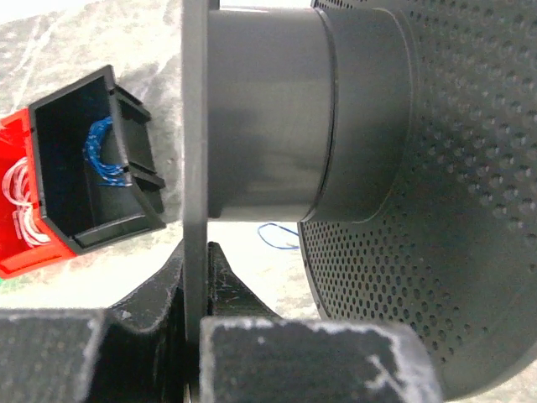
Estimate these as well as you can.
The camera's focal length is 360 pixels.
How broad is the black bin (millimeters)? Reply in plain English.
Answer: The black bin is roughly 127 mm across.
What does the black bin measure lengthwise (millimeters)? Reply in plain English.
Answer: The overall length of the black bin works out to 185 mm.
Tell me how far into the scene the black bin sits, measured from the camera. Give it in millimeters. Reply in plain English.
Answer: From the viewpoint of this photo, the black bin is 460 mm away.
